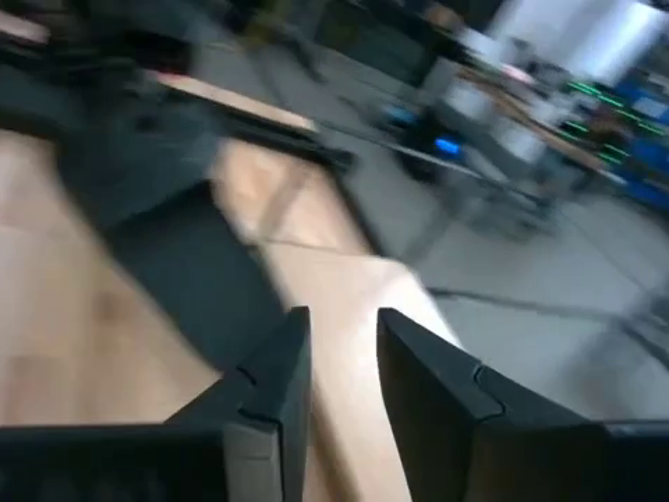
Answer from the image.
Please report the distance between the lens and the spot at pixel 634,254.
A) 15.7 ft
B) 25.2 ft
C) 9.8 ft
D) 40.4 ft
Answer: A)
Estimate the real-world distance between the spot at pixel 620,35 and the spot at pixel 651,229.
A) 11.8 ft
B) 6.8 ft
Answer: B)
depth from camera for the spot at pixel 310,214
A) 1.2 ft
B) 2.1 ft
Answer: B)
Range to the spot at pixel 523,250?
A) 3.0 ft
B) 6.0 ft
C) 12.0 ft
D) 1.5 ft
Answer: C)
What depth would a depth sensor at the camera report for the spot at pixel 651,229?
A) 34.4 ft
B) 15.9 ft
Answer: B)
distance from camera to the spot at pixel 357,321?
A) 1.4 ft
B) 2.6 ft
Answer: A)
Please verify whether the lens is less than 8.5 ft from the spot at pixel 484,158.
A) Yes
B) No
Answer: B)
